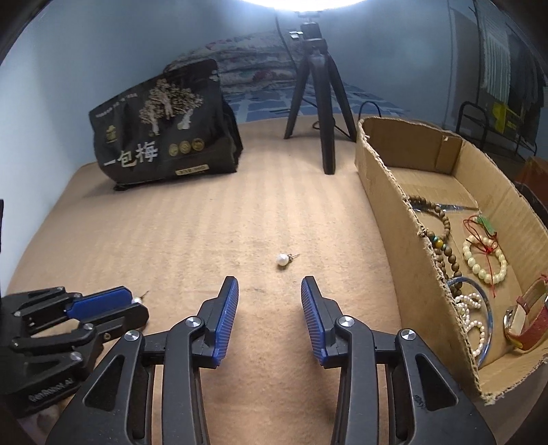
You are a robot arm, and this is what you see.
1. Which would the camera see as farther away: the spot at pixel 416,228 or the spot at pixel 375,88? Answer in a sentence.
The spot at pixel 375,88 is more distant.
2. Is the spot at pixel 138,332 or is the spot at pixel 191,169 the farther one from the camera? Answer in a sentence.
The spot at pixel 191,169 is the more distant one.
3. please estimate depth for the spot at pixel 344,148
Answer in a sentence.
It's about 28.7 cm away.
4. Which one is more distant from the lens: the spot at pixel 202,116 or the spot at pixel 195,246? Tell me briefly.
Probably the spot at pixel 202,116.
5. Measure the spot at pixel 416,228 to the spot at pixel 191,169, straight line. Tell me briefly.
approx 25.5 cm
